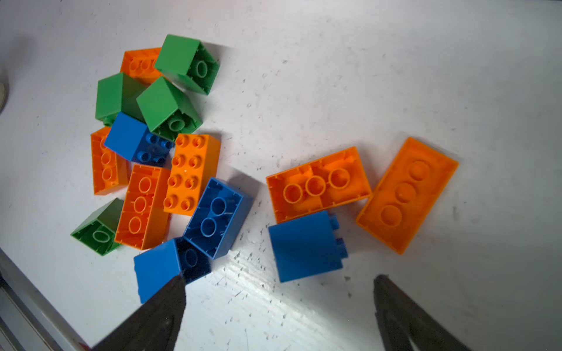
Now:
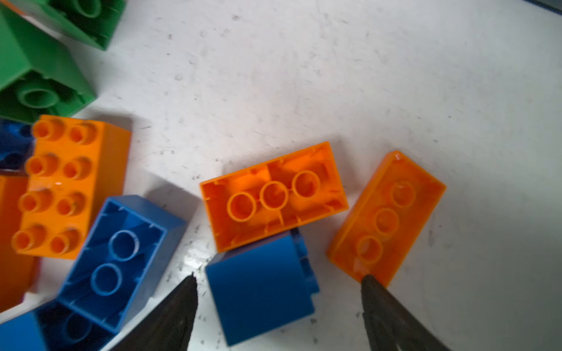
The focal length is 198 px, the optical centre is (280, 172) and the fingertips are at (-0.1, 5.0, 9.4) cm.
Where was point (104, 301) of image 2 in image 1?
[207, 240]
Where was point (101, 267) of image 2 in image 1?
[206, 219]
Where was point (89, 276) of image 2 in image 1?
[199, 225]
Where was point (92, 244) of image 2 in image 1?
[201, 206]
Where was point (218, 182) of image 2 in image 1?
[277, 176]
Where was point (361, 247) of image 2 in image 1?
[383, 214]
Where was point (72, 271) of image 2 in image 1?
[190, 221]
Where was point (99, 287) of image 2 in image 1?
[204, 232]
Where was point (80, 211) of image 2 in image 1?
[195, 187]
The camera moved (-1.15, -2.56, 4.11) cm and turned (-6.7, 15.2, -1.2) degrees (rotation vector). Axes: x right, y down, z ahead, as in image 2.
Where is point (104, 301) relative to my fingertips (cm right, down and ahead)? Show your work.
In image 1: (207, 240)
Lens distortion: small
Corrected for the turn = (207, 240) rotated by (6.7, -15.2, 1.2) degrees = (142, 221)
Disparity in y = 221 − 301 = -80 px
Pixels from centre = 221 − 172 = 49 px
Depth = (focal length × move down − pixels from centre × move ahead) / disparity = (198 × (-2.56) − 49 × 4.11) / (-80) = (-506.88 − 201.39) / (-80) = -708.27 / (-80) = 8.9 cm
Right of the camera ≈ -7.9 cm
Down from the camera ≈ 5.5 cm
From the fingertips = (right, down, depth) − fingertips = (-7.9, 5.5, 8.9) − (-0.1, 5.0, 9.4) = (-7.8, 0.5, -0.5) cm
Between the fingers? no
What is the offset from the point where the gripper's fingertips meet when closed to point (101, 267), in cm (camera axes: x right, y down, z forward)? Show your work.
In image 1: (206, 219)
Lens distortion: small
Corrected for the turn = (206, 219) rotated by (6.7, -15.2, 1.2) degrees = (139, 198)
Disparity in y = 198 − 267 = -69 px
Pixels from centre = 198 − 172 = 26 px
Depth = (focal length × move down − pixels from centre × move ahead) / disparity = (198 × (-2.56) − 26 × 4.11) / (-69) = (-506.88 − 106.86) / (-69) = -613.74 / (-69) = 8.9 cm
Right of the camera ≈ -8.1 cm
Down from the camera ≈ 4.0 cm
From the fingertips = (right, down, depth) − fingertips = (-8.1, 4.0, 8.9) − (-0.1, 5.0, 9.4) = (-8.0, -1.0, -0.5) cm
Between the fingers? no
